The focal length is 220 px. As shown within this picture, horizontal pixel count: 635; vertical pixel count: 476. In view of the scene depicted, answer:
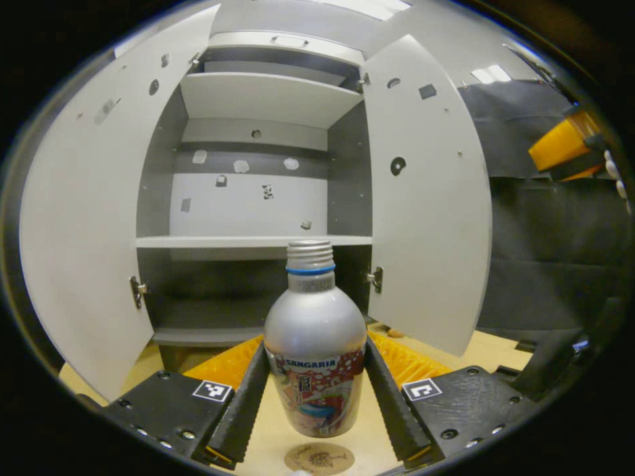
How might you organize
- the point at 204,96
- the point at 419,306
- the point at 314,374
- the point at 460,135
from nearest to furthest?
the point at 314,374 → the point at 460,135 → the point at 419,306 → the point at 204,96

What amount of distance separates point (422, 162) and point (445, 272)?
0.648 ft

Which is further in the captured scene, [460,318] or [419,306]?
[419,306]

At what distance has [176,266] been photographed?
478 mm

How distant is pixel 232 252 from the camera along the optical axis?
0.544 meters

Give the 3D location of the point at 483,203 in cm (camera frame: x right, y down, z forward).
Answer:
(20.7, -5.0, 20.2)

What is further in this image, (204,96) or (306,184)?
(306,184)

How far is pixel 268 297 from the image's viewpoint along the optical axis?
555mm

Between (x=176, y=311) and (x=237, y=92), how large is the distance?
0.632m

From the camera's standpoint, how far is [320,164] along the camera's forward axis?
0.661 meters

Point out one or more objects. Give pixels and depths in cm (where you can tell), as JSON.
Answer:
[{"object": "round cork coaster", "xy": [319, 458]}, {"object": "grey cabinet", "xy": [254, 242], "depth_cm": 31.9}, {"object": "silver bottle", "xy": [315, 344], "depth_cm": 9.0}]

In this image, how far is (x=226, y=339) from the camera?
310 mm

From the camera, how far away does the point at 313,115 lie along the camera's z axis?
0.555m

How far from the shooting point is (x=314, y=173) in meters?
0.653

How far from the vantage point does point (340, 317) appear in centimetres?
10.0

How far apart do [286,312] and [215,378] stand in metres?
0.062

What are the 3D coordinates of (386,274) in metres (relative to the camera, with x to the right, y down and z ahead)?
(0.132, 0.078, 0.384)

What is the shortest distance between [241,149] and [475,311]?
2.273 ft
